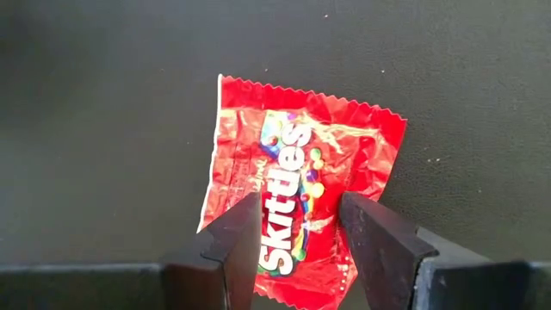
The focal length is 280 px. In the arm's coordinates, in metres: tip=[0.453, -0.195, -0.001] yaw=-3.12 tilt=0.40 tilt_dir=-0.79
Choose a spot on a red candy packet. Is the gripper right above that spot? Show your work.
Red candy packet: at (301, 173)
Going straight down, the gripper lands at: (308, 202)
Error right in the image ≈ -0.002 m
Error up in the image ≈ 0.012 m
Image right, in the arm's axes = (cos(yaw), sin(yaw)) = (cos(-3.12), sin(-3.12)) = (-1.000, -0.022)
Image up, in the arm's axes = (-sin(yaw), cos(yaw)) = (0.022, -1.000)
Move = error right * image right + error up * image up = -0.002 * (-1.000, -0.022) + 0.012 * (0.022, -1.000) = (0.002, -0.012) m
Goal = tip + move = (0.453, -0.195) + (0.002, -0.012) = (0.455, -0.207) m
Distance to move = sqrt(0.002^2 + (-0.012)^2) = 0.012 m
Lined up (within 0.02 m)? 0.012 < 0.02, so yes
